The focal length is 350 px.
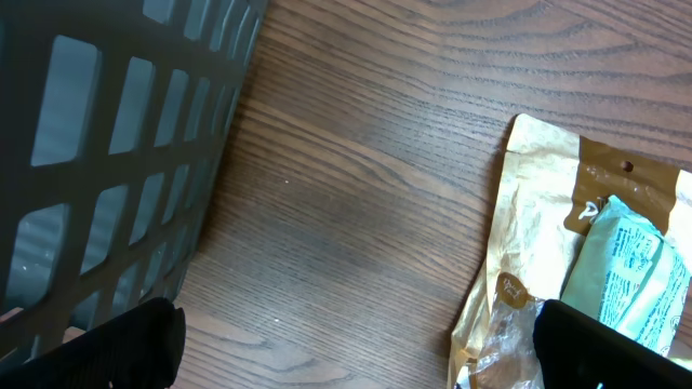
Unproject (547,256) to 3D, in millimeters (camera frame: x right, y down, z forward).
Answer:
(124, 38, 215)

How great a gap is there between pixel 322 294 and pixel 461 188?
4.88 inches

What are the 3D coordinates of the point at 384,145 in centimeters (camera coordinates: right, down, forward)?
(2.5, -3.4, 23.5)

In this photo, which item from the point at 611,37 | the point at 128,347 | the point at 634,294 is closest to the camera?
the point at 128,347

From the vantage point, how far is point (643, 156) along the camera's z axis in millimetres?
228

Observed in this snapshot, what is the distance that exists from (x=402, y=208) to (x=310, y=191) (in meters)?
0.064

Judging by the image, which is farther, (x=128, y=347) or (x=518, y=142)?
(x=518, y=142)

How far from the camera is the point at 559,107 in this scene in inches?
8.86

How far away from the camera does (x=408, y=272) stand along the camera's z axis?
0.251 meters

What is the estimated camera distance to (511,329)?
238 mm

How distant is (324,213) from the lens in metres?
0.246

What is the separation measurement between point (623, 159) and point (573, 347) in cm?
20.3

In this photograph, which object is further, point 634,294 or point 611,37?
point 611,37

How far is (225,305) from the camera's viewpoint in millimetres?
263

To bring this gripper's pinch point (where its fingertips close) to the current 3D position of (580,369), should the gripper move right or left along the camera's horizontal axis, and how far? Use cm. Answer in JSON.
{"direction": "right", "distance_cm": 5.2}

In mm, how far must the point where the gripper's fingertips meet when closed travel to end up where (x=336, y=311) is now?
172

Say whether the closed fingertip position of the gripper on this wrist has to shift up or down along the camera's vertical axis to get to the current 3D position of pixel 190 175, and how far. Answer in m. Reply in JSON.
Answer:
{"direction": "up", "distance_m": 0.044}

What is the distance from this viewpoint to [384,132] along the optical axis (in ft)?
0.766

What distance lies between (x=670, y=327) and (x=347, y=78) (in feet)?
0.795

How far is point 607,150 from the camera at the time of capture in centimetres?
22.5

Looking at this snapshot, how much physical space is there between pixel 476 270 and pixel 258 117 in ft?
0.605

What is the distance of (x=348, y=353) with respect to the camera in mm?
265

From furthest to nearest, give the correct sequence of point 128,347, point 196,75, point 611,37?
point 611,37 > point 196,75 > point 128,347

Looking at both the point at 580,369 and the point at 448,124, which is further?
the point at 448,124

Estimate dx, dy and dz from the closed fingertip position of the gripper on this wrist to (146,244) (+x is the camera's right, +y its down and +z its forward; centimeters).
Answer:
(-8.6, -1.2, 5.6)

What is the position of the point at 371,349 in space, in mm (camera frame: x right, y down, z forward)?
(18, 116, 263)

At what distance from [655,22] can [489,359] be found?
238 millimetres
